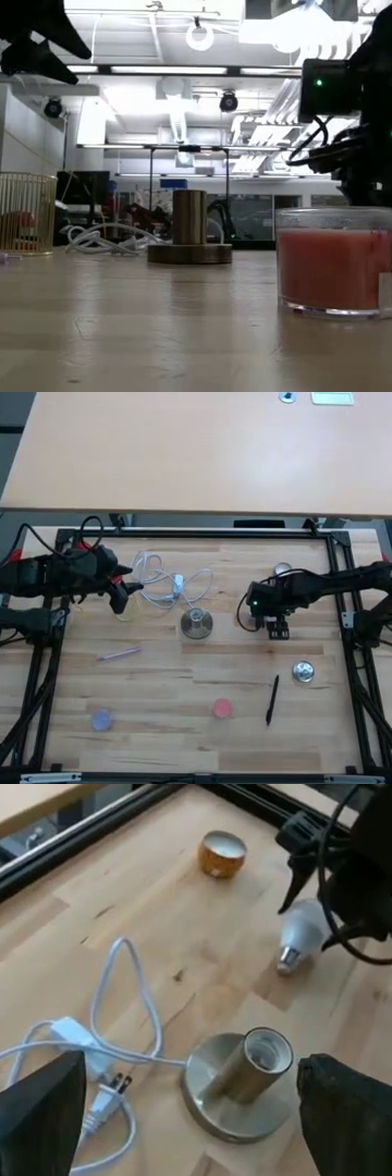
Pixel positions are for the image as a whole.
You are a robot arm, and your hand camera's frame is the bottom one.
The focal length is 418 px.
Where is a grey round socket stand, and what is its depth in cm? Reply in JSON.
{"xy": [243, 1078], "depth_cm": 32.3}
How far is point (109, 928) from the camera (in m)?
0.463
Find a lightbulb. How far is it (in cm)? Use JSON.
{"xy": [304, 928], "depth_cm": 46.8}
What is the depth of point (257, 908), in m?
0.532
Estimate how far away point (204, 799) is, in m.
0.661
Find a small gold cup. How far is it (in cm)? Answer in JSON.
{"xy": [224, 854], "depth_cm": 52.8}
